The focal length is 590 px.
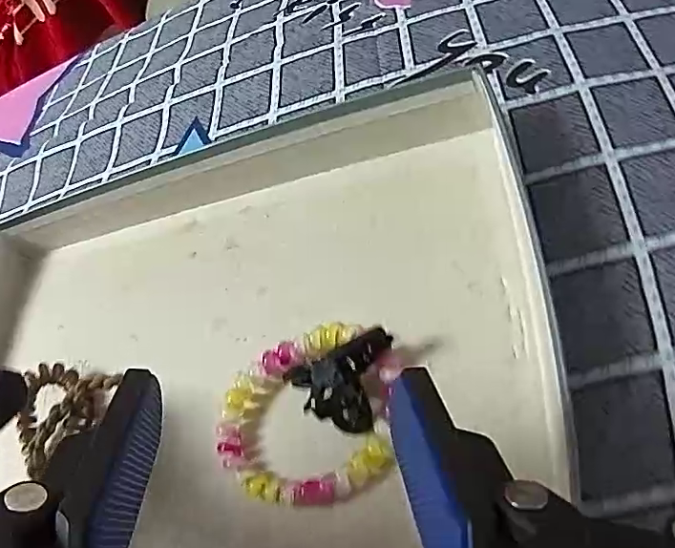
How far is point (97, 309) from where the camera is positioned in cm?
28.0

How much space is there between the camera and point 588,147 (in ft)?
0.726

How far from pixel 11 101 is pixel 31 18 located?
41.6 centimetres

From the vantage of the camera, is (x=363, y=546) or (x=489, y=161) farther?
(x=489, y=161)

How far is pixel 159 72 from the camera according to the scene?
0.379 meters

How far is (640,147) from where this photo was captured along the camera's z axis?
0.694 ft

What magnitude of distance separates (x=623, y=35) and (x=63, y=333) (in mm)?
320

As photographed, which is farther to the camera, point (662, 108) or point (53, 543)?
point (662, 108)

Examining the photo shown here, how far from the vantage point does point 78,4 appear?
0.783 metres

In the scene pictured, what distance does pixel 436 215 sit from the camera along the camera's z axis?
23.3 centimetres

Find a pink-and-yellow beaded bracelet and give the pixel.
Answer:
(251, 470)

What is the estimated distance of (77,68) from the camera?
463mm

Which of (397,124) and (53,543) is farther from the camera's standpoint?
(397,124)

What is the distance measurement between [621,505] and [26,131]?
1.597 feet

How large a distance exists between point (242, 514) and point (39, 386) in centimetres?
11.5

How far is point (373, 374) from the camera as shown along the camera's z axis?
0.644 ft

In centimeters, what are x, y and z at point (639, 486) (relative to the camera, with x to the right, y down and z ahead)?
(9.3, 6.5, 15.4)

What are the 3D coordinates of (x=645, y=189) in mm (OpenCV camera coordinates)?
(119, -30, 202)
